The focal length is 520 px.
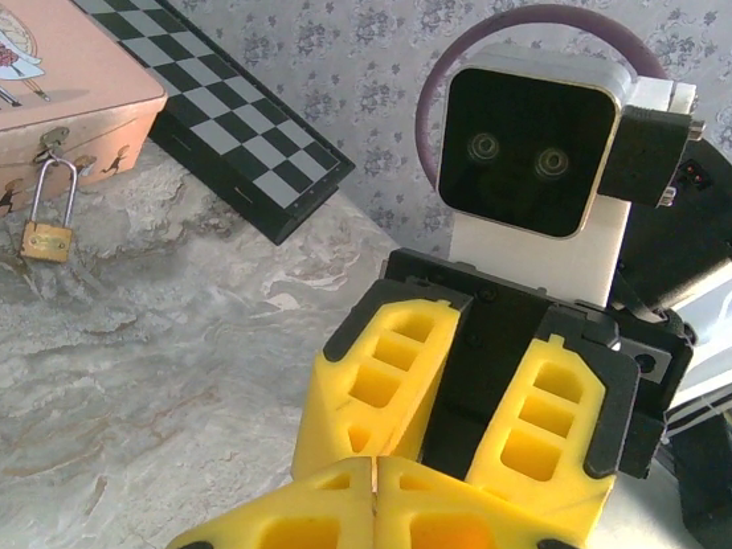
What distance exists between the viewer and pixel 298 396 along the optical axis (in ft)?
1.422

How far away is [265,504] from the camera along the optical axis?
72 millimetres

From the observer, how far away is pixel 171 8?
638 mm

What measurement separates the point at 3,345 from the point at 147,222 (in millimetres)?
167

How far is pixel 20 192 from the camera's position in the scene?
0.371 meters

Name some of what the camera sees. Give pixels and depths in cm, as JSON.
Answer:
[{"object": "tiny brass padlock", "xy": [46, 238], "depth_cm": 36.2}, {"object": "pink tin", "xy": [13, 65], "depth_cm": 35.6}]

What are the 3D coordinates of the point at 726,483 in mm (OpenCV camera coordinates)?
(465, 270, 656)

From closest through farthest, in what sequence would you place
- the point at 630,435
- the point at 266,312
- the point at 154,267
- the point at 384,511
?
the point at 384,511, the point at 630,435, the point at 154,267, the point at 266,312

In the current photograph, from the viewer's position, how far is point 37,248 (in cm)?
36.0

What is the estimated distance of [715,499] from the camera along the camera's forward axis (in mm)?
653

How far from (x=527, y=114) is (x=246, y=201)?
425 millimetres

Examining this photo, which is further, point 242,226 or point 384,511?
point 242,226

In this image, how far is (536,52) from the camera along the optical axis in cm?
14.2

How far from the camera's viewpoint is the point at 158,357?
379 millimetres

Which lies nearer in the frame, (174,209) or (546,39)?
(174,209)

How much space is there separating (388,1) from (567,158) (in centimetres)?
60.1

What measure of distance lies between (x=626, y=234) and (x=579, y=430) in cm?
12.0

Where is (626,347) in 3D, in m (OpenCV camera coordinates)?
(0.079, 0.022, 0.157)
